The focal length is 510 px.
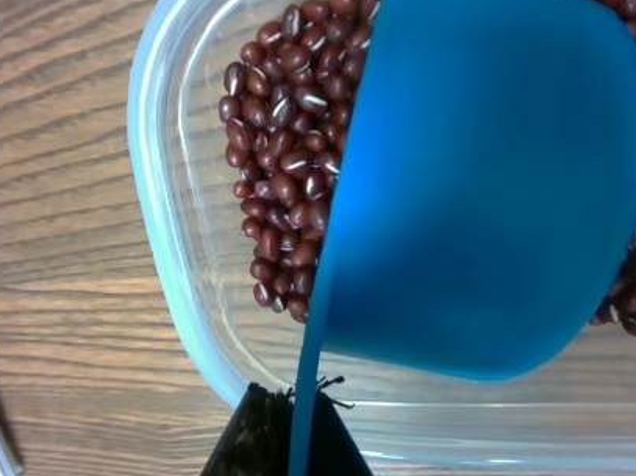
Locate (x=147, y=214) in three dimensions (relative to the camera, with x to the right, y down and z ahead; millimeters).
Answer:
(-37, -5, 109)

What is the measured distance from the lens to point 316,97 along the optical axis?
0.121 m

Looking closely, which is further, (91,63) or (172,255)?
(91,63)

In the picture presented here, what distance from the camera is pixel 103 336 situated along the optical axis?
0.217 metres

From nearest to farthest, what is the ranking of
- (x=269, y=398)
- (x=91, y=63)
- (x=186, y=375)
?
(x=269, y=398), (x=91, y=63), (x=186, y=375)

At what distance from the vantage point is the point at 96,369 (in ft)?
0.736

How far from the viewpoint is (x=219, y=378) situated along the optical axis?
0.396ft

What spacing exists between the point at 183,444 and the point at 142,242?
0.098 meters

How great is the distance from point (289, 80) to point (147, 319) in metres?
0.130

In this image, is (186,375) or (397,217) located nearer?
(397,217)

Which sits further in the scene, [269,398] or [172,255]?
[172,255]

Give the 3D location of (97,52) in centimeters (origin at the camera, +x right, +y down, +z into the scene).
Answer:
(-7.8, -6.6, 17.4)

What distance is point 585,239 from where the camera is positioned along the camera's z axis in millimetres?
98

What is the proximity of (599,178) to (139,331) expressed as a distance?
0.180 meters

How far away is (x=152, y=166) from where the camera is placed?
105mm

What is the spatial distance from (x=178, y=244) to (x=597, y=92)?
90mm

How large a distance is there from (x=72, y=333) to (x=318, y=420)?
18.0cm

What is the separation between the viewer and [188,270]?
0.114 meters

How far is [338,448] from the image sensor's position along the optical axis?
69 millimetres

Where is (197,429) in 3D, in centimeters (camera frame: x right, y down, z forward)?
(-5.4, 8.6, 22.4)

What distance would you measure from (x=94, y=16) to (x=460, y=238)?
0.149 metres

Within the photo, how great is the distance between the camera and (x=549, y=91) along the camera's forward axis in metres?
0.095

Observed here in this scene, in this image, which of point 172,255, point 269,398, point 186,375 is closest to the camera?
point 269,398
